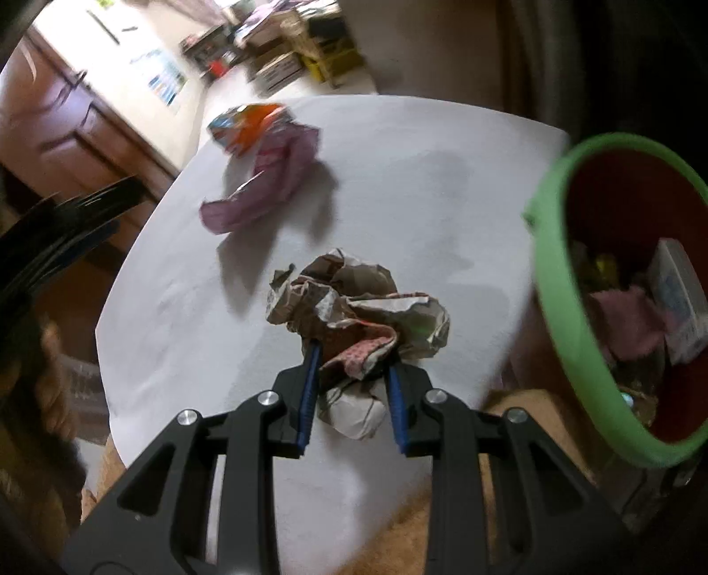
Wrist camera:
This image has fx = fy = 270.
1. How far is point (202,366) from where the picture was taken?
0.208 meters
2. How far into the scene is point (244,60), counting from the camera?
2.726 meters
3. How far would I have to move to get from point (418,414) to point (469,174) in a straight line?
0.182 meters
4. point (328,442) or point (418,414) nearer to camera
point (418,414)
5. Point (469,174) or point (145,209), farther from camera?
point (145,209)
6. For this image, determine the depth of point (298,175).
0.232 meters
